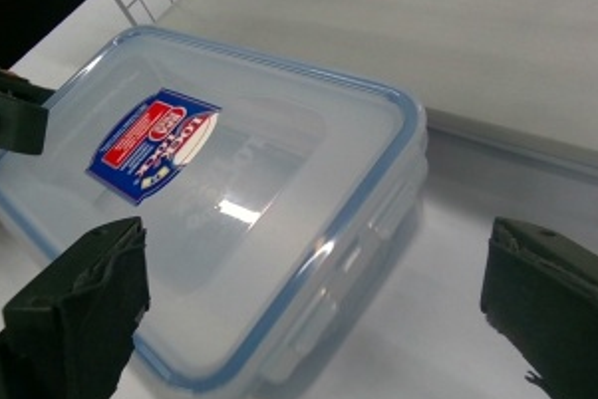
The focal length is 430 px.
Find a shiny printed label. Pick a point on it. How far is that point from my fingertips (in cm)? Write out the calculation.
Where the fingertips would meet: at (311, 241), depth ≈ 11.2 cm
Shiny printed label: at (153, 141), depth ≈ 17.5 cm
Forward = object depth - fingertip depth = 17.5 - 11.2 = 6.3 cm
Right of the fingertips ≈ -5.9 cm
Down from the fingertips ≈ -3.7 cm
Distance = sqrt(forward^2 + right^2 + down^2) = sqrt(6.3^2 + (-5.9)^2 + (-3.7)^2) = 9.4 cm
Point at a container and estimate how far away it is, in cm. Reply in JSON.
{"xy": [255, 225], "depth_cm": 13.7}
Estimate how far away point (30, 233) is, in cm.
17.9
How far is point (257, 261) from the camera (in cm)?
13.1
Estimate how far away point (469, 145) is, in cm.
20.5
